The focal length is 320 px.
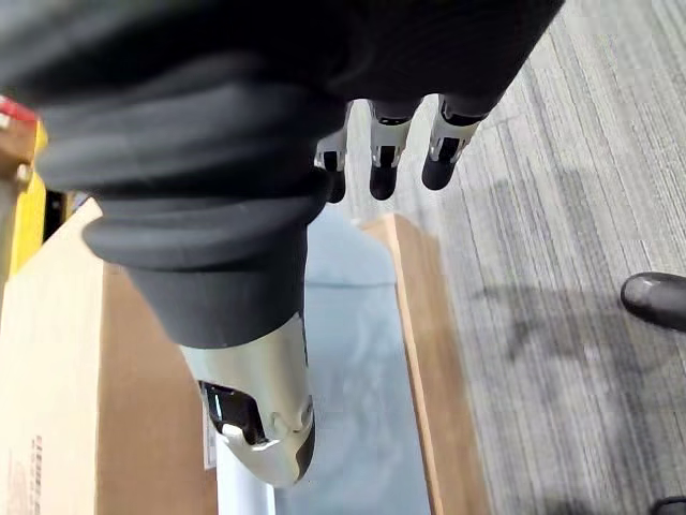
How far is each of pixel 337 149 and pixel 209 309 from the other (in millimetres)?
96

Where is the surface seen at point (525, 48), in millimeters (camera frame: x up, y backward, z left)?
(45, -66, -38)

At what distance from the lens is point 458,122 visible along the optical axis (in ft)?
0.40

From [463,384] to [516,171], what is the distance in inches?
15.28

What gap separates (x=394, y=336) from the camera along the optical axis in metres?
0.50

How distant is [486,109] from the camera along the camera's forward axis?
0.334ft

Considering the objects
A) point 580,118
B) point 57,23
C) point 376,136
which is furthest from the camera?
point 580,118

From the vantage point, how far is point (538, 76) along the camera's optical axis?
57.8cm

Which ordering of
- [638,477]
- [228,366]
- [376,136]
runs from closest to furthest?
[228,366] < [376,136] < [638,477]

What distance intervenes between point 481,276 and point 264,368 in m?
0.58

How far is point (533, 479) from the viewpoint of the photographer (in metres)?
0.51

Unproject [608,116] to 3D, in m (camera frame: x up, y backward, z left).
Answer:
(0.244, -0.516, -0.429)

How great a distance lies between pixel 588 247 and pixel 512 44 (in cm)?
57.3

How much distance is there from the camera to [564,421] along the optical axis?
1.641 feet

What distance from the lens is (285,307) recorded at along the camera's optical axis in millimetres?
70

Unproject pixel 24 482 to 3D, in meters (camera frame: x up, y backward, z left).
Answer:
(-0.162, -0.243, 0.239)

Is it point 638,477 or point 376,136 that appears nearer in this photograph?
point 376,136

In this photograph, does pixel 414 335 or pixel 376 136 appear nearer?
pixel 376 136

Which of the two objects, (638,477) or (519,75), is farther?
(519,75)

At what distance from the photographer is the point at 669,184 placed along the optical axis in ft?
1.53

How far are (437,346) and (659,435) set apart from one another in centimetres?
30.8

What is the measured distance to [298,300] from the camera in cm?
7.5

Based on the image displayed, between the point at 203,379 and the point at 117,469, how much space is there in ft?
0.54
